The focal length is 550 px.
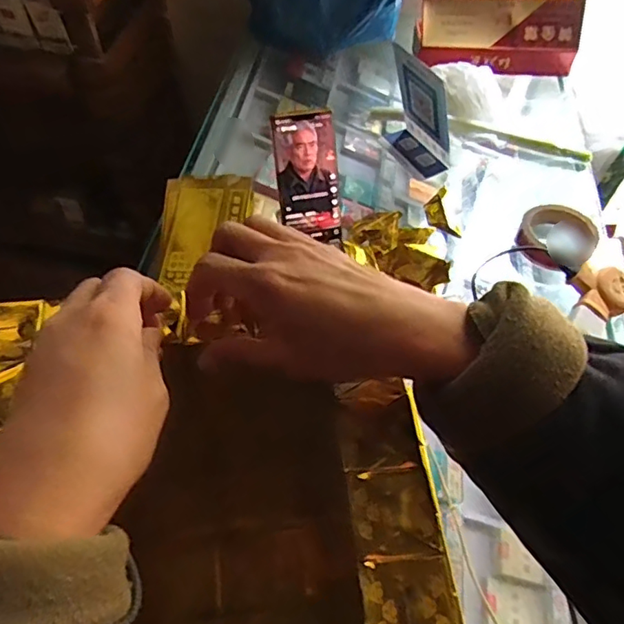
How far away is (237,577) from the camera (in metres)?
0.490

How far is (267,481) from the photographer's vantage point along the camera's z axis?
20.54 inches

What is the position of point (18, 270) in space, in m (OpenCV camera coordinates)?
(-0.799, -0.113, 1.489)

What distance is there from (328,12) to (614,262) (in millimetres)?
683

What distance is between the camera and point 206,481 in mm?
507

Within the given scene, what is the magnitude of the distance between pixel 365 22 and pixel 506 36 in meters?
0.245

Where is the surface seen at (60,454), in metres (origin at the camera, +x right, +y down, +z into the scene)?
(-0.091, 0.052, 0.199)

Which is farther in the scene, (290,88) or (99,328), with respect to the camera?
(290,88)

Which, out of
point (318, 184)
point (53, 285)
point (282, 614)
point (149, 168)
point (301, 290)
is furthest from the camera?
point (53, 285)

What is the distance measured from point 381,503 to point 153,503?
0.283m

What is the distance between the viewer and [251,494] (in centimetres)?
51.7

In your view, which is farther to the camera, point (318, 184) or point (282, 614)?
point (318, 184)

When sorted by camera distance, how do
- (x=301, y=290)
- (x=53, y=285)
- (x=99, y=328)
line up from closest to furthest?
1. (x=99, y=328)
2. (x=301, y=290)
3. (x=53, y=285)

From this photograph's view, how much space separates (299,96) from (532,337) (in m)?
0.819

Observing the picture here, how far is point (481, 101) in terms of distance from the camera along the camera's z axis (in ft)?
2.805

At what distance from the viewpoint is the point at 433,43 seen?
3.106 ft

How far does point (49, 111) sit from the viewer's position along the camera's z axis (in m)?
1.115

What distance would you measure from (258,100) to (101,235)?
0.588 metres

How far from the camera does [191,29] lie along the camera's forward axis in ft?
3.871

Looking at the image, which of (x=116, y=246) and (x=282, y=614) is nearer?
(x=282, y=614)

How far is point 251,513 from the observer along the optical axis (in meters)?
0.511

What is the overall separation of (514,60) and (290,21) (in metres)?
0.391

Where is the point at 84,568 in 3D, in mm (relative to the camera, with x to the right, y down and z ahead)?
(-75, 85, 180)
